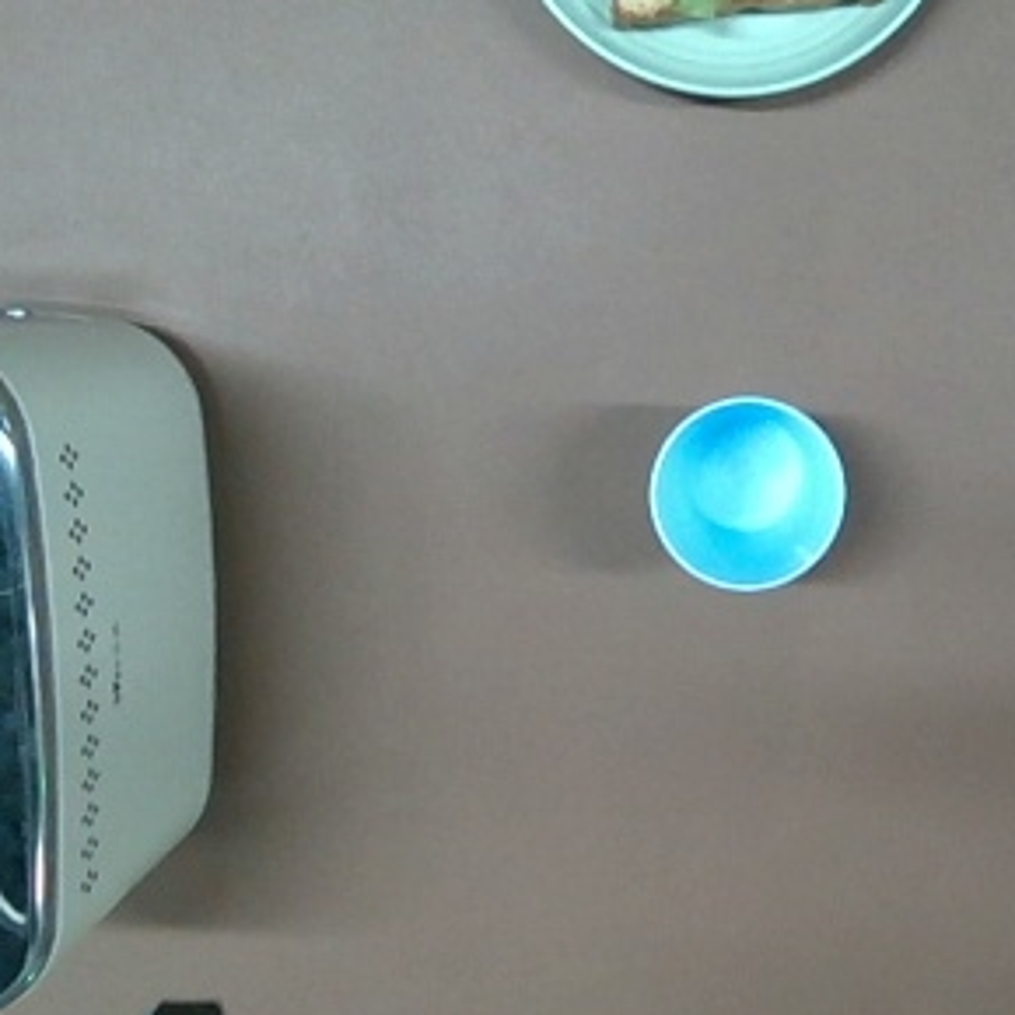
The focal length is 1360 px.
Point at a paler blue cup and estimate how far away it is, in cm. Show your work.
Location: (747, 488)
Edges: (660, 537), (835, 450)
Span in the image = sqrt((835 - 660)**2 + (537 - 450)**2) = 195 px
Actual span ~ 8.4 cm
Distance from the camera = focal length * actual span / span in the image = 1360 * 8.4 / 195 = 58.6 cm
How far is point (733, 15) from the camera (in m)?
0.573
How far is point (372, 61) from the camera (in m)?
0.587
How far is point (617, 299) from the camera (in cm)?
60.7
